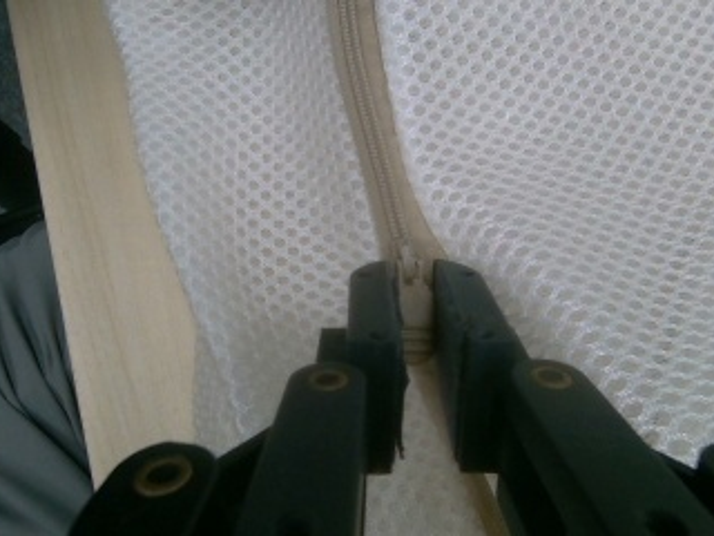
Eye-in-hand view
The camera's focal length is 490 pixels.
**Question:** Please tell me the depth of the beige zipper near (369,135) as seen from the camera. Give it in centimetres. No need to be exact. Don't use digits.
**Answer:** twelve centimetres

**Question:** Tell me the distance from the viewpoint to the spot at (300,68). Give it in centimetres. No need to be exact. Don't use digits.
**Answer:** fourteen centimetres

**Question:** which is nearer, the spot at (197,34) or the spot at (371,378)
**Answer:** the spot at (371,378)

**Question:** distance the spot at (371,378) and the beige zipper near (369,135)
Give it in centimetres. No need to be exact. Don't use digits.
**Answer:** seven centimetres

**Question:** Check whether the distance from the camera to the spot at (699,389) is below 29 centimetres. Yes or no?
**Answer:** yes

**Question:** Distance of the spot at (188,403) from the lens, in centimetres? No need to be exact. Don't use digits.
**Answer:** fourteen centimetres

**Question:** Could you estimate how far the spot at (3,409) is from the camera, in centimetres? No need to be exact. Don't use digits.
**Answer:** twenty-one centimetres

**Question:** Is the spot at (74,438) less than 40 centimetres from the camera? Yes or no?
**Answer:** yes

